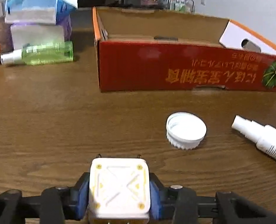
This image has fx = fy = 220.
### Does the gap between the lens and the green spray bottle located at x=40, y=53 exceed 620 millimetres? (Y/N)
N

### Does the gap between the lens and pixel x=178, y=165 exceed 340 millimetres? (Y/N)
N

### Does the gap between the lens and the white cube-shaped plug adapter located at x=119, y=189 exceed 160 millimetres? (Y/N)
N

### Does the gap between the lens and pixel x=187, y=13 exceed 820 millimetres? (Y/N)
N

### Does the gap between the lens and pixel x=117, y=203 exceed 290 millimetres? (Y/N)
N

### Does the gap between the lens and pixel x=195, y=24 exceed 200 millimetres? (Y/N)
Y

